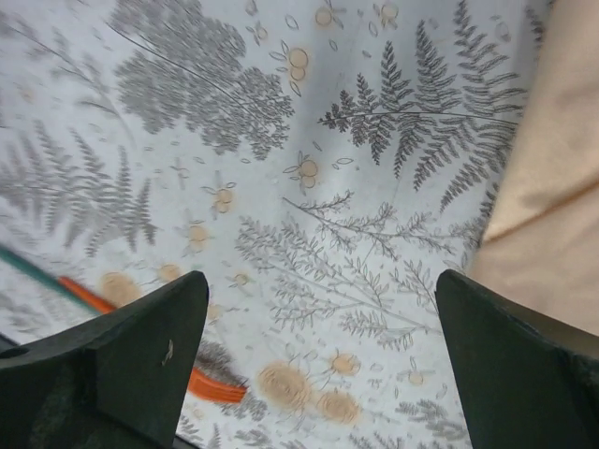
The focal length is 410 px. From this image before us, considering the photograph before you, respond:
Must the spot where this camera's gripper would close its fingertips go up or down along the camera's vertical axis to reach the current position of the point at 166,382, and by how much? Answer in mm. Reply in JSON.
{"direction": "down", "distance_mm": 23}

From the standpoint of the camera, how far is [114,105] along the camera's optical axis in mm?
271

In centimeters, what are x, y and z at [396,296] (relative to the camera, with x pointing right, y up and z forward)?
(5.9, -4.4, 24.2)

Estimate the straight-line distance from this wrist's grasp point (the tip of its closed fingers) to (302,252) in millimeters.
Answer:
107

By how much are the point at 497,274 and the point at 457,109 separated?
0.299 feet

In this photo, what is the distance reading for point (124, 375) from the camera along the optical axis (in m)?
0.090

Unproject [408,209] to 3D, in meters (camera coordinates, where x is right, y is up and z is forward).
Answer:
(0.061, 0.009, 0.223)

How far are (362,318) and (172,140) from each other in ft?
0.544

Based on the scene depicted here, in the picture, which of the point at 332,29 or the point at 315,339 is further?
the point at 315,339

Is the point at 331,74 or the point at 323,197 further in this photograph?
the point at 323,197

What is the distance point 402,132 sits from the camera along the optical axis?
0.212m

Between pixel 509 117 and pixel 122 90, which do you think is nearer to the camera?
pixel 509 117

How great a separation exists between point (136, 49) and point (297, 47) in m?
0.105

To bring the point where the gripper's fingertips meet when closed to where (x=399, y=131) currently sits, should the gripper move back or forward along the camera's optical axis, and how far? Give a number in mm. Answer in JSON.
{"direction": "forward", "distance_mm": 63}

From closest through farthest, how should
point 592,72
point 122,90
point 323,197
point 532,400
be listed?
point 532,400 → point 592,72 → point 323,197 → point 122,90

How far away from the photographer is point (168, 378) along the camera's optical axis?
0.373ft

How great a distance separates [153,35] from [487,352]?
0.245m

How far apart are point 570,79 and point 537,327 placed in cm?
12.9

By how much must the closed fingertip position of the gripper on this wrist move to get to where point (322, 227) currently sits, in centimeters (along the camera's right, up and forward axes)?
(0.6, 1.8, 9.7)

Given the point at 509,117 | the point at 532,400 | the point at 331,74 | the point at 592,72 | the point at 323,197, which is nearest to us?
the point at 532,400

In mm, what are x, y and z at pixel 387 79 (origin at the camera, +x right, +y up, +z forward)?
(46, 75, 206)

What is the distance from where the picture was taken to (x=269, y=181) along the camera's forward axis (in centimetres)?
24.8

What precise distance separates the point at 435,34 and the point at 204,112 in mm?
138

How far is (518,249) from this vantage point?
20.5 cm

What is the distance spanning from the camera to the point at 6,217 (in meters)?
0.343

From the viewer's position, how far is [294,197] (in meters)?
0.246

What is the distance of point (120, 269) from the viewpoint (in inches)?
12.45
